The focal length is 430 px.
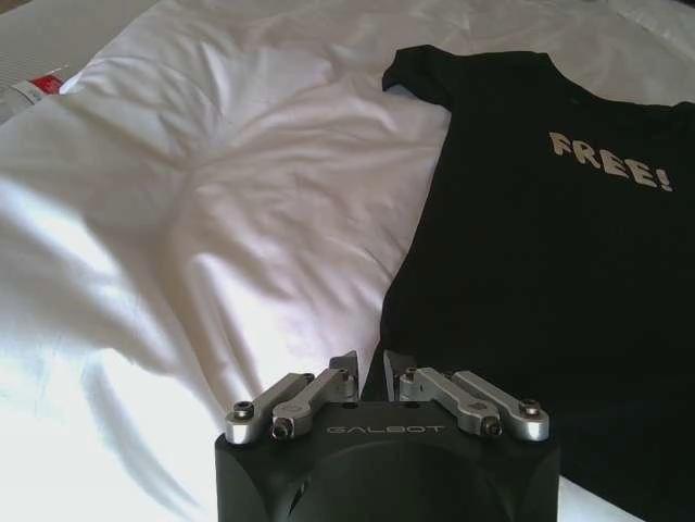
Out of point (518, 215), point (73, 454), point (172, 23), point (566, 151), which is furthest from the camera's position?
point (566, 151)

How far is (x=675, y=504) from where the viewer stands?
28.4cm

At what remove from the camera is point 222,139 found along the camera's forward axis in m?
0.444

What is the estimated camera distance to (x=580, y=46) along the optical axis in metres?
0.945

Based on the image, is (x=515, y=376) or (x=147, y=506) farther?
(x=515, y=376)

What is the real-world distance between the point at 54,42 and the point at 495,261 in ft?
3.059

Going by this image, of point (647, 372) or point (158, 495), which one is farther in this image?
point (647, 372)

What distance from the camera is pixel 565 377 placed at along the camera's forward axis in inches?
12.26

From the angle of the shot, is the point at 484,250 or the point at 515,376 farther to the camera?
the point at 484,250

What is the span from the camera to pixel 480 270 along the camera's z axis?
1.184ft

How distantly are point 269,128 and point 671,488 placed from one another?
1.507ft

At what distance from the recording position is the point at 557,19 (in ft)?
3.626

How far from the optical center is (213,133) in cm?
44.1

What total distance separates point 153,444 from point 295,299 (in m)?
0.128

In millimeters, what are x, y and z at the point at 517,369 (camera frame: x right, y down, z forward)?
(121, 73, 308)

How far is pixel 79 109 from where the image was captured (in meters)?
0.344

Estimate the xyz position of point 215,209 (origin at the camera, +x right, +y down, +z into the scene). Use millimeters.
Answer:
(-115, -50, 365)

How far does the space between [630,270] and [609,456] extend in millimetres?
195

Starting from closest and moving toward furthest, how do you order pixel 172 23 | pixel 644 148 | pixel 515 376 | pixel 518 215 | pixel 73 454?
pixel 73 454 → pixel 515 376 → pixel 518 215 → pixel 172 23 → pixel 644 148

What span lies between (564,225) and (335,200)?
23.4 centimetres

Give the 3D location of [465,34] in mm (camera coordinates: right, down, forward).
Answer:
(221, -446, 813)

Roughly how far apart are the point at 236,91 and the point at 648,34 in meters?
1.329

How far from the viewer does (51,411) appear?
8.78 inches
